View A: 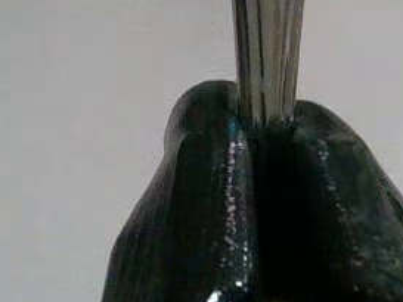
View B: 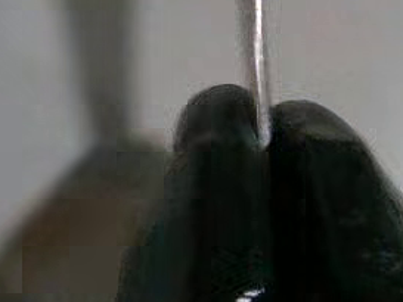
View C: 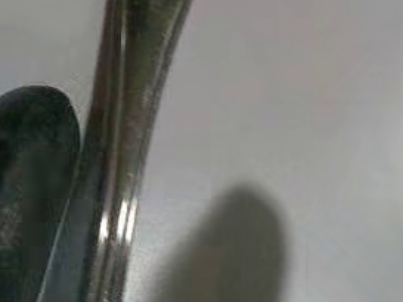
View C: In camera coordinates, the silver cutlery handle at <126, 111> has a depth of 4.4 inches.
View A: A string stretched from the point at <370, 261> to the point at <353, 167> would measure 0.5 inches.
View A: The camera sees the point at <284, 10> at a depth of 3.0 inches.
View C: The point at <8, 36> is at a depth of 4.3 inches.
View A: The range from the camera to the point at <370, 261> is 2.5 inches.
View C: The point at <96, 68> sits 4.6 inches from the camera.
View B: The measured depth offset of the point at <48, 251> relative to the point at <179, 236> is 1.4 inches.
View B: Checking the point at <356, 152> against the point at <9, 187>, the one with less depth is the point at <356, 152>.
